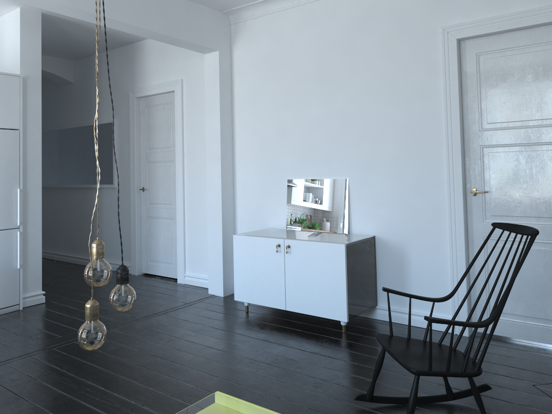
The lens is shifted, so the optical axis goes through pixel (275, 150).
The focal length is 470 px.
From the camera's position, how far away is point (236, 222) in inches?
206

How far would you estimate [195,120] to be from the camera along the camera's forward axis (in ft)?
18.6

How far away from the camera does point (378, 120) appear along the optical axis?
13.9 feet

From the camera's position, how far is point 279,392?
2.84 meters

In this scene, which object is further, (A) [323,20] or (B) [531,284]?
(A) [323,20]

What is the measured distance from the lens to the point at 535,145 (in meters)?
3.53

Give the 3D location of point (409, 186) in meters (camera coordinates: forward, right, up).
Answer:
(4.04, 1.14, -0.31)

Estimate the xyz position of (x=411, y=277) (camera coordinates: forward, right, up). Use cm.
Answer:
(402, 114, -108)

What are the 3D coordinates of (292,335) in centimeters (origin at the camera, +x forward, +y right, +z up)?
(382, 13, -149)

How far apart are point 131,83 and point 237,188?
237 centimetres

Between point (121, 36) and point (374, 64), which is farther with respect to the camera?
point (121, 36)

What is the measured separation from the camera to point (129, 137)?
6.39 meters

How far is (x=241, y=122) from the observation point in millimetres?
5215

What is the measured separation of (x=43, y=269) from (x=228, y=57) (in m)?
4.19

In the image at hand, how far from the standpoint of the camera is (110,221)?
21.8 ft

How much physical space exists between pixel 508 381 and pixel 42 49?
661cm

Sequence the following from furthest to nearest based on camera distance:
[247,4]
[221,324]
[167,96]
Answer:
[167,96] > [247,4] > [221,324]

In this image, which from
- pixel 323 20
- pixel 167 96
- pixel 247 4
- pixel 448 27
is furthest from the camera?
pixel 167 96

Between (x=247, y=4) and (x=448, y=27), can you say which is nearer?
(x=448, y=27)

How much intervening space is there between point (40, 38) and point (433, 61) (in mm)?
4042

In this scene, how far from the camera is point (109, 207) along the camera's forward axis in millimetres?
6686

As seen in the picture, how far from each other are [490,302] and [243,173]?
267cm

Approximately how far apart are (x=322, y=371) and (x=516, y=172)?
204cm
